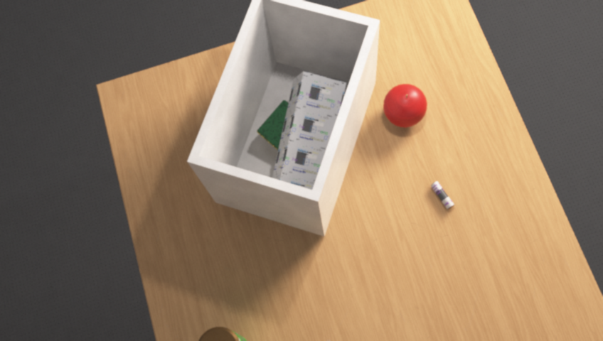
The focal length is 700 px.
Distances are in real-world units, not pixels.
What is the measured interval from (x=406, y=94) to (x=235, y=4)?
4.296ft

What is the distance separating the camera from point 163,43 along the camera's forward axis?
231.2cm

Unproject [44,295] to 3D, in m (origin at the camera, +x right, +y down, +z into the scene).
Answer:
(-0.765, 0.373, 2.073)

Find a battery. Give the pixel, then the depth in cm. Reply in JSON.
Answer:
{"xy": [442, 195], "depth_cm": 117.8}

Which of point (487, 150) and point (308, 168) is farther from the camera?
point (487, 150)

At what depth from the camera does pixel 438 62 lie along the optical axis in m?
1.27

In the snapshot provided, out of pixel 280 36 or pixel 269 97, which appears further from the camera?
pixel 269 97

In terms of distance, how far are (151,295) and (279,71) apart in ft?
1.51

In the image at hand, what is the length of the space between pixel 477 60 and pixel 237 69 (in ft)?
1.52

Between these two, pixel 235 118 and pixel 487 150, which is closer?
pixel 235 118

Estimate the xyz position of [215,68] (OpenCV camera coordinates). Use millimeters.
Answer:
(-160, -190, 1300)

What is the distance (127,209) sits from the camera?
1225mm

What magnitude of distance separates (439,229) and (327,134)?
0.828ft

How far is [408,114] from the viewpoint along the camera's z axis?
1.18 m

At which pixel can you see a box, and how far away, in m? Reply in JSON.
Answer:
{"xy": [308, 128], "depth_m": 1.121}

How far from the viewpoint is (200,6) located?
7.699ft

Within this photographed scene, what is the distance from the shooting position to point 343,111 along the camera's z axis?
1016 mm

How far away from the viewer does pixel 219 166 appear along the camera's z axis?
1.00m

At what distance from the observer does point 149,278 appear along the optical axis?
1.18 m
